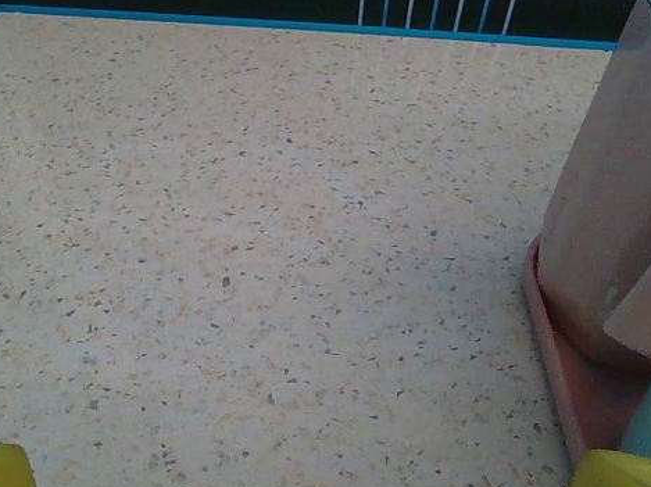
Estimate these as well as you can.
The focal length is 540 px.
[request] Approach-axis distance from fingertips to the pink tray at pixel [598, 398], please. Use m.
[reply] 0.078 m more.
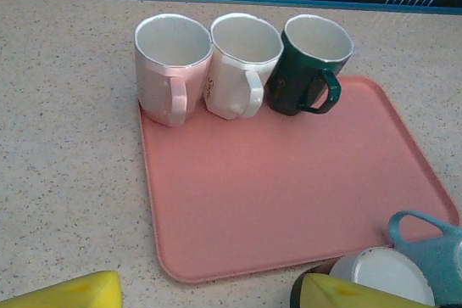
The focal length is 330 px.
[request] Approach-axis distance from fingertips to the light blue mug at pixel [446, 259], please. Use m.
[reply] 0.147 m more.
